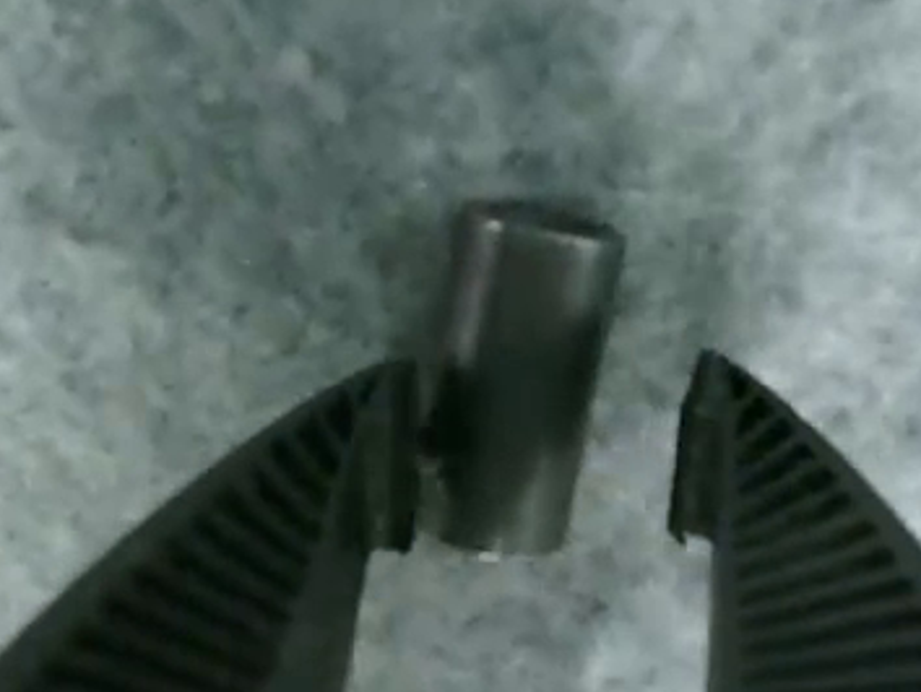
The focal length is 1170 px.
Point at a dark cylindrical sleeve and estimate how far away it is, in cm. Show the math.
Position in the image: (524, 334)
Edges: (472, 549), (544, 202)
Size in pixels = √((544 - 472)² + (549 - 202)²) = 354 px
Actual size ≈ 3.6 cm
Distance from the camera = focal length × actual size / size in pixels = 1170 × 3.6 / 354 = 11.9 cm
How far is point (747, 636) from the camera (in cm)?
8.7
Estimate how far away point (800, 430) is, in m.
0.11
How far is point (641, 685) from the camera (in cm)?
13.0
